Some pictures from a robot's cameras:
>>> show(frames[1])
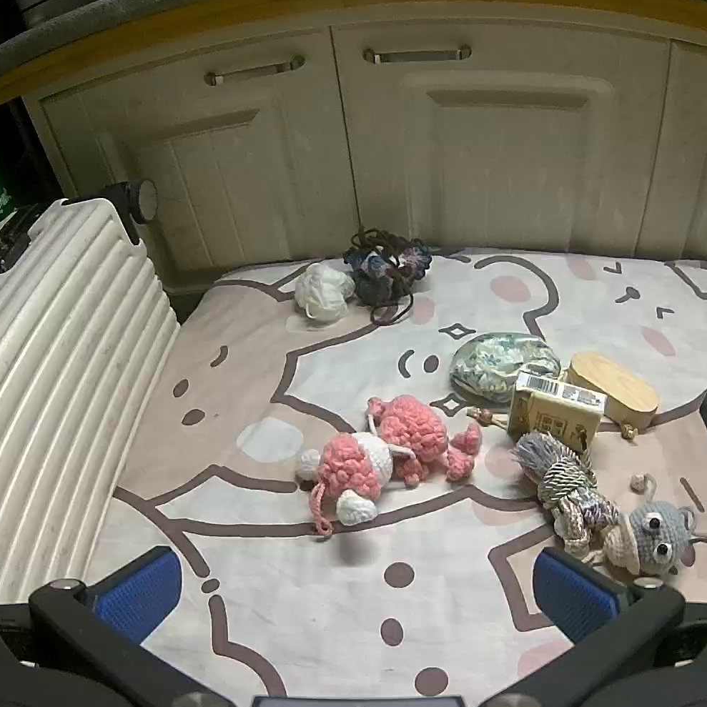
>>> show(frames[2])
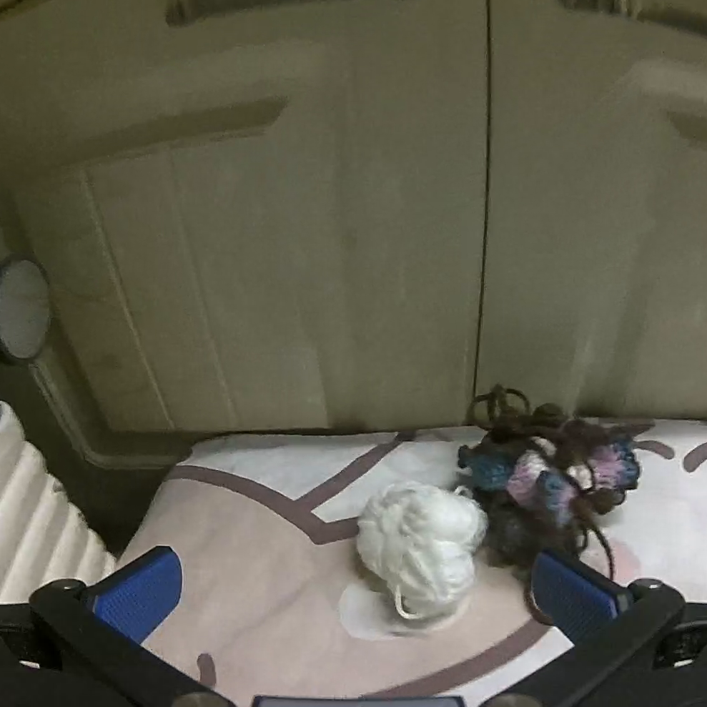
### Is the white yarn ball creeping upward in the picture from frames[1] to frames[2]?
no

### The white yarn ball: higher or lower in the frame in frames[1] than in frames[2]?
higher

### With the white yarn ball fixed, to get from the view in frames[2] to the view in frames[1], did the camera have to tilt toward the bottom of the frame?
yes

